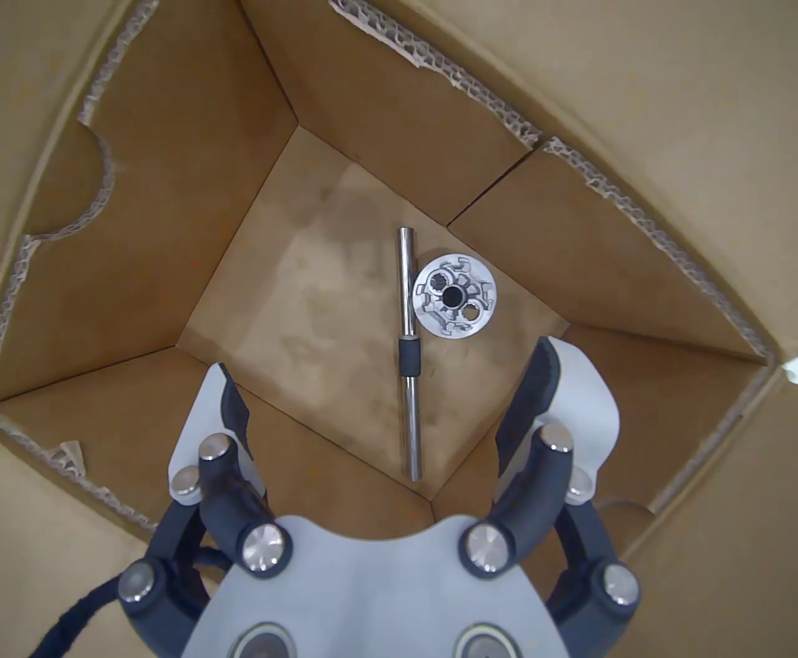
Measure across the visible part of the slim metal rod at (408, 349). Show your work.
Actual size ≈ 22.9 cm
Edge pixels: (406, 227), (412, 481)
Size in the image = sqrt((412 - 406)^2 + (481 - 227)^2) = 254 px
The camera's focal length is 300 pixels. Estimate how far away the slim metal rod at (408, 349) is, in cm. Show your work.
Distance from the camera = focal length * actual size / size in the image = 300 * 22.9 / 254 = 27.0 cm
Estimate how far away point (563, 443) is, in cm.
7.4
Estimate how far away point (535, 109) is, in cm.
9.5
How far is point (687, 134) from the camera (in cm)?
8.5
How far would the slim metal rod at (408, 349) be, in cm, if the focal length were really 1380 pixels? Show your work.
Distance from the camera = focal length * actual size / size in the image = 1380 * 22.9 / 254 = 124.4 cm
